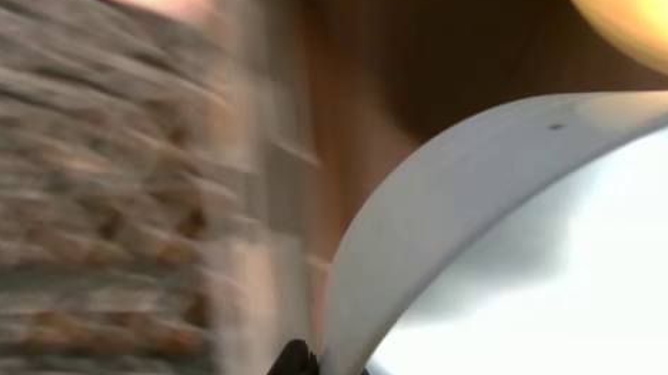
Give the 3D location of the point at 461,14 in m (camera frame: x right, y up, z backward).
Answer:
(0.066, 0.090, -0.245)

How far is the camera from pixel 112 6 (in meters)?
0.268

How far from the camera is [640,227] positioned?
126 mm

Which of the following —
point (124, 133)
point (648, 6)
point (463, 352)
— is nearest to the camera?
point (463, 352)

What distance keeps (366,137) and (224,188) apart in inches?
3.36

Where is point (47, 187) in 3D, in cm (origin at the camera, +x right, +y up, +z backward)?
(-18.0, 0.0, -28.4)

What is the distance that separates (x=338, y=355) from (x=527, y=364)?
89mm

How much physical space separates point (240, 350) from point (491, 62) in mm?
212

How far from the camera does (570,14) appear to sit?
236mm

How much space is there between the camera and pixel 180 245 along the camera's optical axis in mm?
272

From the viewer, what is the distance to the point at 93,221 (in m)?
0.282

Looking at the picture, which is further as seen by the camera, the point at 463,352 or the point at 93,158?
the point at 93,158

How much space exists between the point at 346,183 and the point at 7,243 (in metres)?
0.223

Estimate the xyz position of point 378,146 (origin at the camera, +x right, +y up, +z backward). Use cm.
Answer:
(2.4, 2.3, -25.7)

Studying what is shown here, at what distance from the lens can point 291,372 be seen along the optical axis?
7.6 cm

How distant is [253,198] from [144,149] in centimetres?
7.3

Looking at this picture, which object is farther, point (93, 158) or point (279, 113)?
point (93, 158)

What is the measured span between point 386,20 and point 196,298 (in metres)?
0.192

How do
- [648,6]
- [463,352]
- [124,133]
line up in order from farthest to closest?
[124,133], [648,6], [463,352]

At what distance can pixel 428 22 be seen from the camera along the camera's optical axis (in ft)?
0.815

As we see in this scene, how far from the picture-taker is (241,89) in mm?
260

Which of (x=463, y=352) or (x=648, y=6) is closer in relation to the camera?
(x=463, y=352)

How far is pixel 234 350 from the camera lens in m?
0.269
